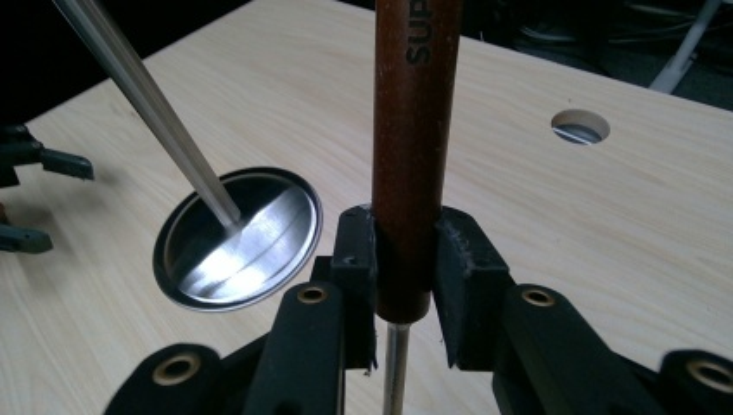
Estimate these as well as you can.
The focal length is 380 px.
Judging by eye, pixel [172, 303] is 29.0 centimeters from the camera.
From the viewpoint of this photo, pixel [612, 130] is 32.4 centimeters away.
Pixel [585, 175] has a depth from the camera of 30.1 centimeters.
The distance between the lens and pixel [343, 56] is 46.0 centimeters.
The vector from pixel [585, 175] to pixel [612, 130] has a length of 6.0 centimeters.
